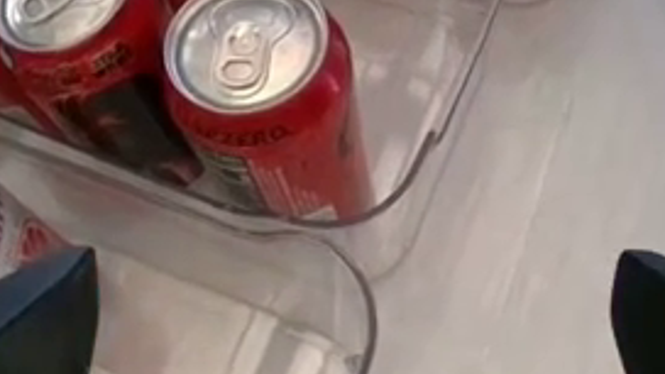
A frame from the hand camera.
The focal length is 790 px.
the spot at pixel 169,370 distance from viewpoint (cm) ... 34.5
the spot at pixel 213,64 distance from viewpoint (cm) ... 25.4
the spot at pixel 223,343 distance from viewpoint (cm) ... 34.7
the spot at pixel 15,67 distance from viewpoint (cm) ... 27.6
the spot at pixel 495,162 distance from viewpoint (cm) ... 36.6
the spot at pixel 108,282 distance from viewpoint (cm) ... 36.4
